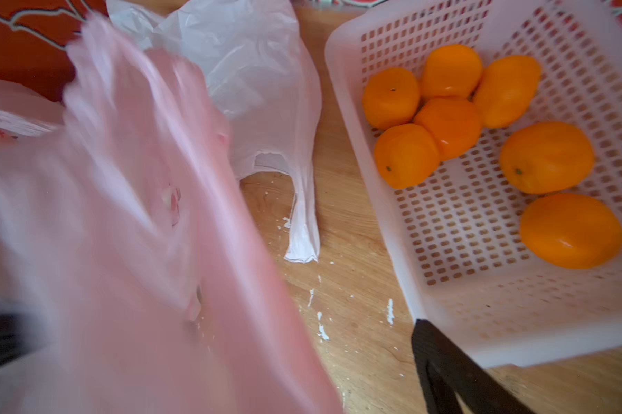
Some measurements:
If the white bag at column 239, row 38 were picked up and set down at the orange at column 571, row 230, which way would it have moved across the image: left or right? Right
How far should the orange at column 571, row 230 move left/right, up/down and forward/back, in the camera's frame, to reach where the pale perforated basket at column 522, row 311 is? 6.9 centimetres left, 6.6 centimetres down, 2.2 centimetres back
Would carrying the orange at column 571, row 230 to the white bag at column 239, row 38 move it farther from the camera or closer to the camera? Farther
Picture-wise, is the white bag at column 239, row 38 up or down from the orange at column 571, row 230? Up
